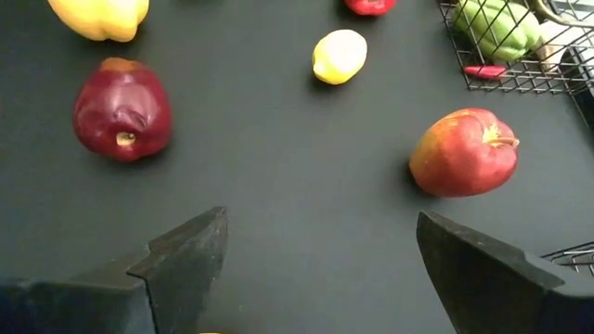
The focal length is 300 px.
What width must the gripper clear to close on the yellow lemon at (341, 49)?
5.6 cm.
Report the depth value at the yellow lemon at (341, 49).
30.1 cm.
